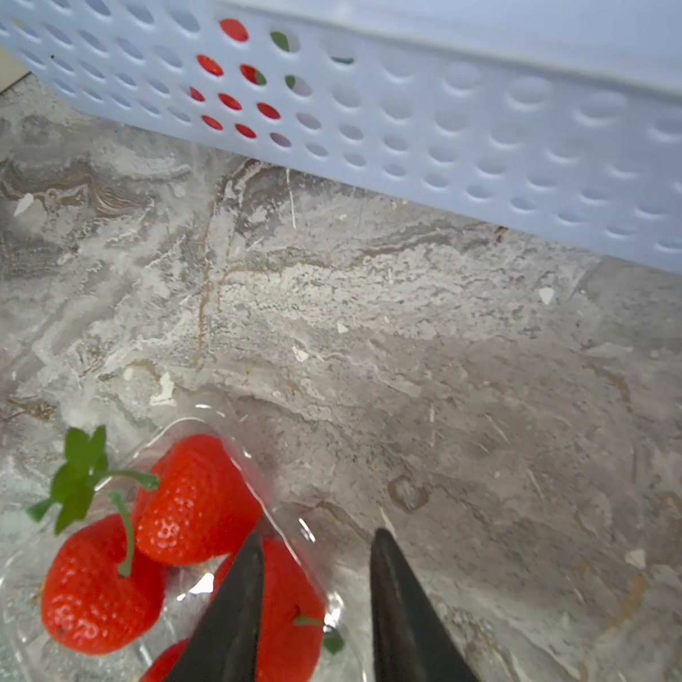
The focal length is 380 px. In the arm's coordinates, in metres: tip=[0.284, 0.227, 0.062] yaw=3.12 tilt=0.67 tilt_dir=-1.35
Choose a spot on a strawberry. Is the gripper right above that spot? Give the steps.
Strawberry: at (193, 522)
Going straight down, the gripper lands at: (349, 505)
Gap right in the image ~ -0.046 m
Gap up in the image ~ 0.000 m
Image right, in the arm's axes = (cos(yaw), sin(yaw)) = (cos(3.12), sin(3.12)) = (-1.000, 0.022)
Image up, in the arm's axes = (-sin(yaw), cos(yaw)) = (-0.022, -1.000)
Move = gap right * image right + gap up * image up = -0.046 * (-1.000, 0.022) + 0.000 * (-0.022, -1.000) = (0.046, -0.001) m
Target = tip + move = (0.284, 0.227) + (0.046, -0.001) = (0.330, 0.226) m
Length of the move = sqrt(0.046**2 + (-0.001)**2) = 0.046 m
Lined up (within 0.02 m)? 0.046 >= 0.02, so no
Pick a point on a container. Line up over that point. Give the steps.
Container: at (201, 413)
Going straight down, the gripper lands at: (349, 505)
Gap right in the image ~ -0.062 m
Gap up in the image ~ 0.032 m
Image right, in the arm's axes = (cos(yaw), sin(yaw)) = (cos(3.12), sin(3.12)) = (-1.000, 0.022)
Image up, in the arm's axes = (-sin(yaw), cos(yaw)) = (-0.022, -1.000)
Move = gap right * image right + gap up * image up = -0.062 * (-1.000, 0.022) + 0.032 * (-0.022, -1.000) = (0.061, -0.033) m
Target = tip + move = (0.284, 0.227) + (0.061, -0.033) = (0.345, 0.194) m
Length of the move = sqrt(0.061**2 + (-0.033)**2) = 0.069 m
Lined up before moving (within 0.02 m)? 0.069 >= 0.02, so no
